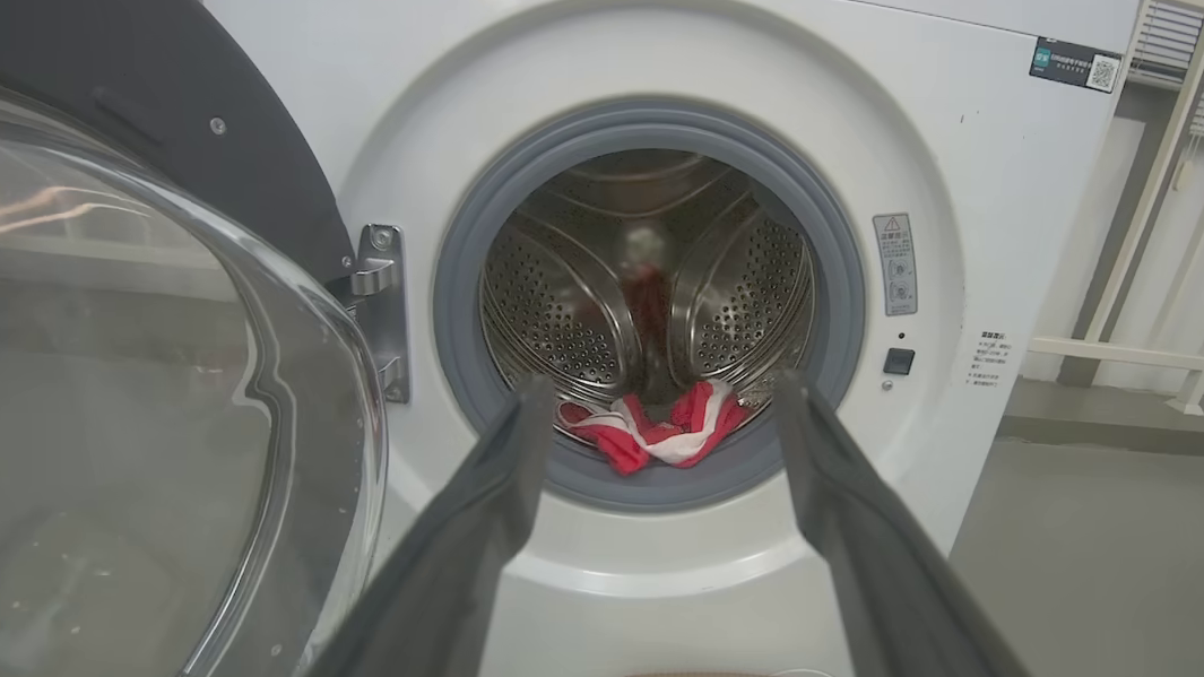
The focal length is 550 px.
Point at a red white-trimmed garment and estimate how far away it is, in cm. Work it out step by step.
Location: (709, 413)
Edge pixels: (587, 439), (747, 416)
Size in the image = sqrt((747 - 587)**2 + (439 - 416)**2) = 162 px
Real size ~ 16.1 cm
Depth = focal length * real size / size in the image = 550 * 16.1 / 162 = 54.7 cm
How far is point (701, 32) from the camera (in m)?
0.361
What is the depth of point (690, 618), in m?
0.522
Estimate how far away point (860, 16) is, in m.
0.351
